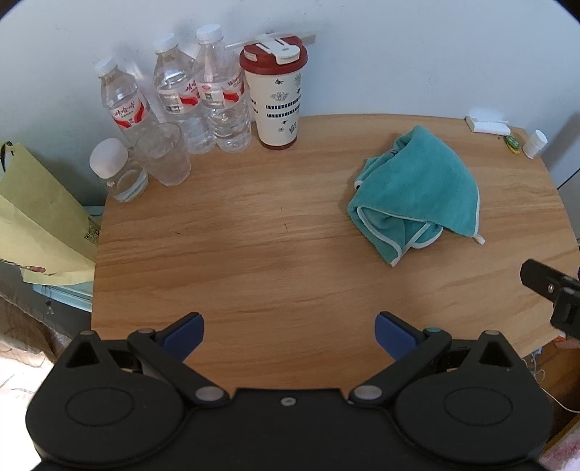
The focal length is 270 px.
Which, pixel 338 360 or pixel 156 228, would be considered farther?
pixel 156 228

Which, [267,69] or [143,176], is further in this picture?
[143,176]

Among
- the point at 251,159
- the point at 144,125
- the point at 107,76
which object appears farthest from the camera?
the point at 251,159

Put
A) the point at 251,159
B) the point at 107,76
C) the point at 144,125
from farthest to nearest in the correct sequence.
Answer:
the point at 251,159, the point at 144,125, the point at 107,76

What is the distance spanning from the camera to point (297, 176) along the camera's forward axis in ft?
1.33

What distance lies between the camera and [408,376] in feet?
0.20

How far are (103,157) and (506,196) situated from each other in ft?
2.28

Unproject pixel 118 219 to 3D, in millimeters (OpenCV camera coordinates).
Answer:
(-289, -41, 383)

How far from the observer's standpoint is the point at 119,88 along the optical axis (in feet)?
0.89

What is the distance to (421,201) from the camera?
34.1cm

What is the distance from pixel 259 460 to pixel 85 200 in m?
0.73

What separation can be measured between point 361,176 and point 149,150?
1.038 ft

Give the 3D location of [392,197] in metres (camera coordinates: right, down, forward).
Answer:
(0.137, -0.062, 0.341)

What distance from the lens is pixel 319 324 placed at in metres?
0.33

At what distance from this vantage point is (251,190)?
0.40 metres

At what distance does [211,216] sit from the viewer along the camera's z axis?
382 mm

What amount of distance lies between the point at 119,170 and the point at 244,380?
342 mm

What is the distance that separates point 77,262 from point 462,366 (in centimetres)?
52.9

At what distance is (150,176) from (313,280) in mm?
324

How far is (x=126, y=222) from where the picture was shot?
38.1 centimetres

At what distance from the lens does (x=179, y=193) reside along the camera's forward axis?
1.301 feet

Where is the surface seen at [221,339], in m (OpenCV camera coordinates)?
(-0.089, 0.122, 0.319)
